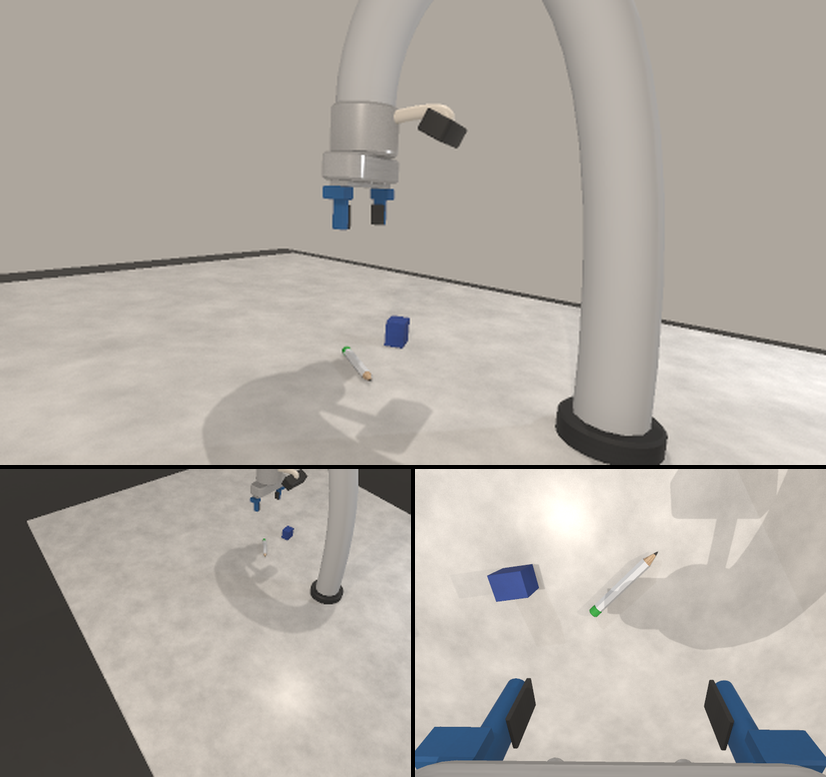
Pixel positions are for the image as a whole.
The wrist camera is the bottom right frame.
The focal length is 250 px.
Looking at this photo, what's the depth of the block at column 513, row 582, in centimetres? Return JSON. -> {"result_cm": 22.7}
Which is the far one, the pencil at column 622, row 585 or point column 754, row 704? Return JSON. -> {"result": "point column 754, row 704"}
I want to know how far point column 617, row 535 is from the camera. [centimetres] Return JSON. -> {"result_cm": 24.1}
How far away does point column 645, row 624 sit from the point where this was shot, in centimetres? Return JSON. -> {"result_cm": 27.7}
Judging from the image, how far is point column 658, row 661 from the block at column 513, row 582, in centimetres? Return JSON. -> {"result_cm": 17.7}
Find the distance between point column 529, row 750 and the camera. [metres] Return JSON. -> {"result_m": 0.360}
